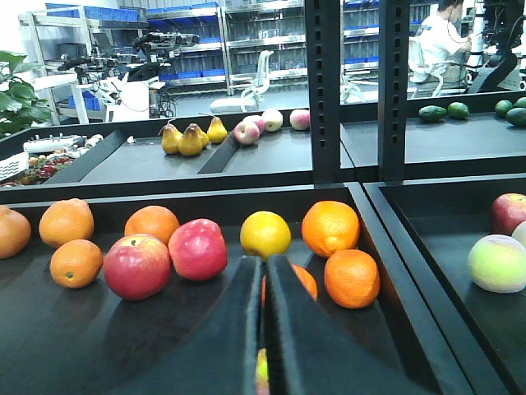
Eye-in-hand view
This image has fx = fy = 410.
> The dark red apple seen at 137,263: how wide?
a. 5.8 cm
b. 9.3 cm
b
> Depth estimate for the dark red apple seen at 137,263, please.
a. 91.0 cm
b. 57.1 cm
b
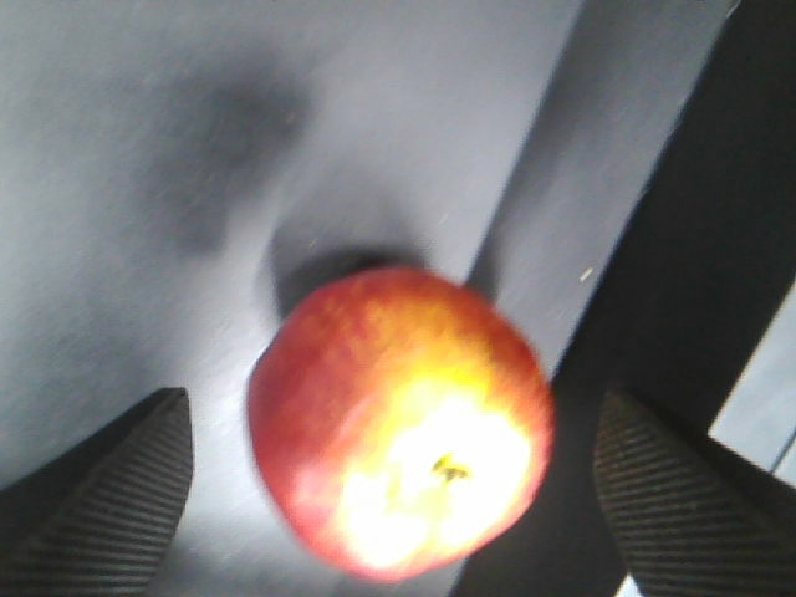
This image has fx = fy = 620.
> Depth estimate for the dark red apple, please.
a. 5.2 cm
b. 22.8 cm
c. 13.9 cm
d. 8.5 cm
c
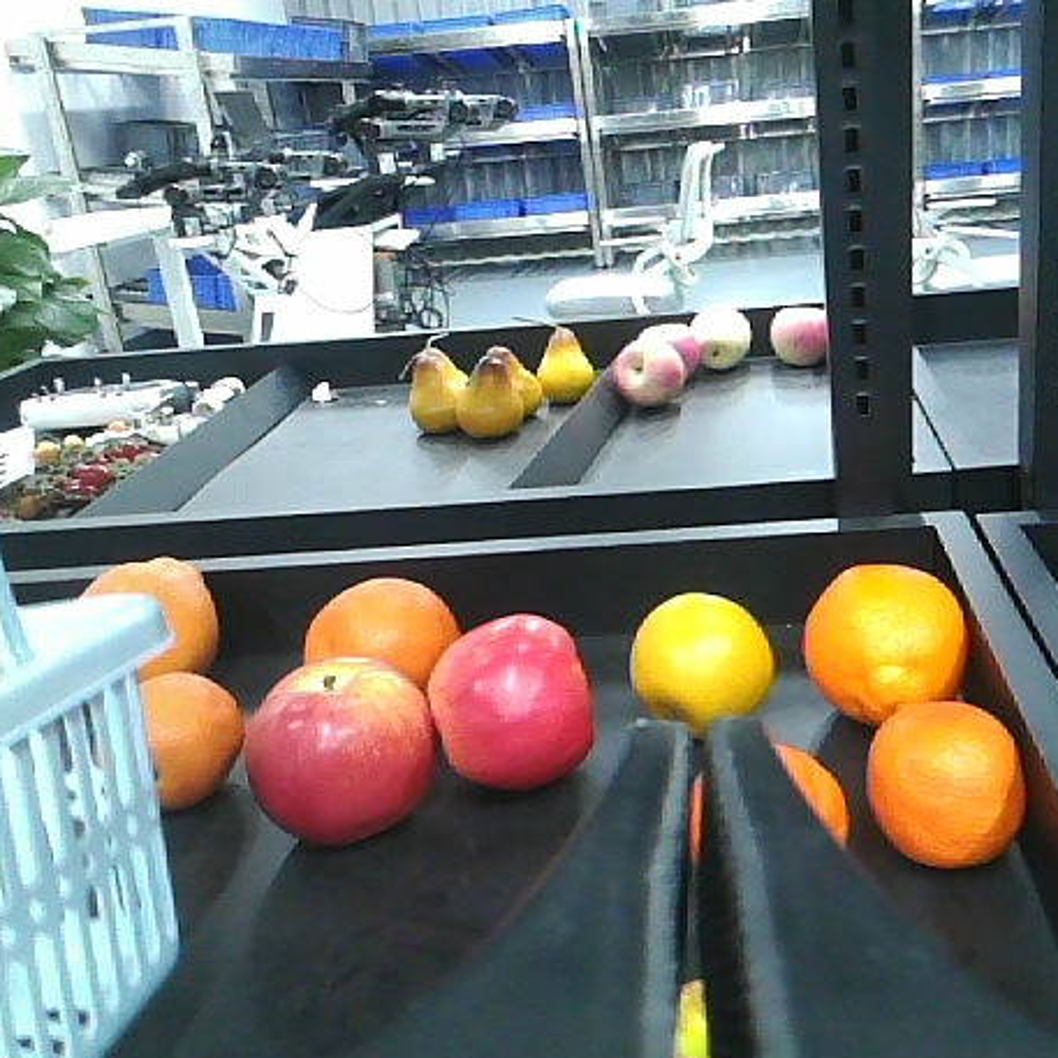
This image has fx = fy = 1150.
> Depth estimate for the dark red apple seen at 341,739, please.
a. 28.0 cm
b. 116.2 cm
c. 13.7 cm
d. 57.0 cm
d
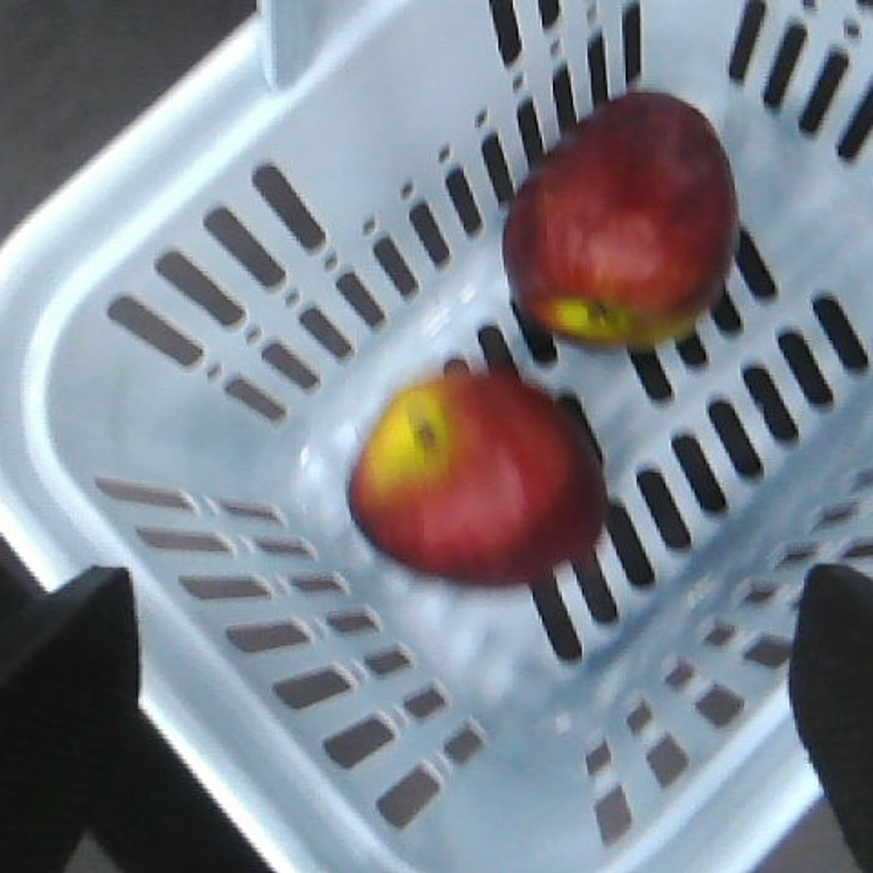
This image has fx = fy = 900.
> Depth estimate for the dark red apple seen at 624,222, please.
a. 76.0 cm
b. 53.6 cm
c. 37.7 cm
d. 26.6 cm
d
